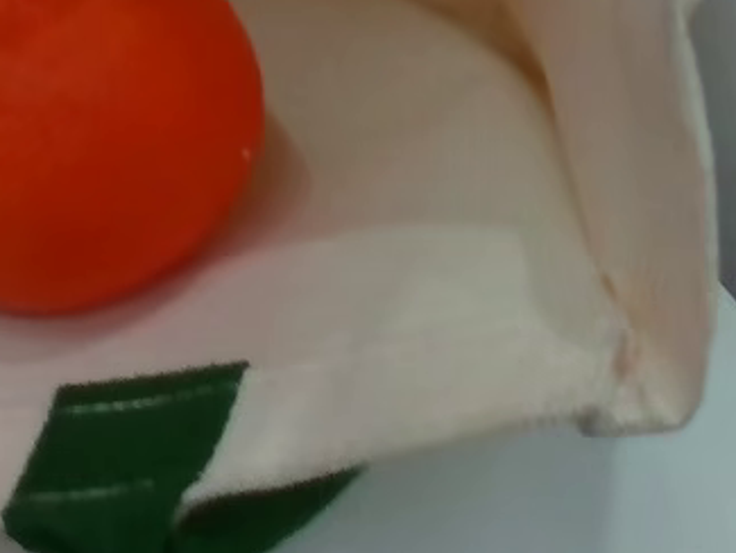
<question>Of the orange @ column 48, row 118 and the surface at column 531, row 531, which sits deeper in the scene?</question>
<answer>The surface at column 531, row 531.</answer>
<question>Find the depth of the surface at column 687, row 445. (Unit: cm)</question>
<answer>32 cm.</answer>
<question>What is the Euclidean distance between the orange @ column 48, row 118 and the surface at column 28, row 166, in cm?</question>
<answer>1 cm.</answer>
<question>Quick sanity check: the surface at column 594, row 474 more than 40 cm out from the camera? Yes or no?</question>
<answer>No.</answer>
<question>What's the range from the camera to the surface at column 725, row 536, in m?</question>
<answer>0.31 m.</answer>
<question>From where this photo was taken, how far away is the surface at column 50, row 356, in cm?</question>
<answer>28 cm.</answer>
